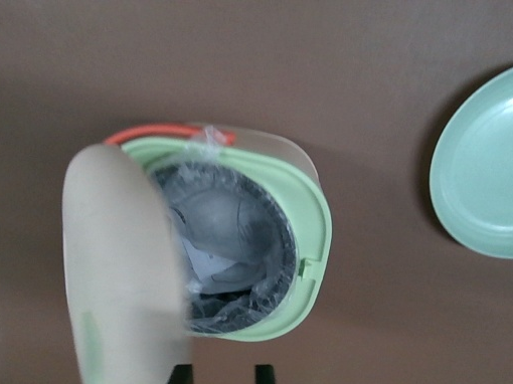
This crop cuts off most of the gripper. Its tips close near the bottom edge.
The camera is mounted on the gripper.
- how far forward must the claw go to be level with the dark inner pot at pixel <227, 256>
Say it as you would aloud.
- One hundred forty-six millimetres
- Gripper aimed at the dark inner pot at pixel <227, 256>, within 50 millimetres? Answer yes or no.
- Yes
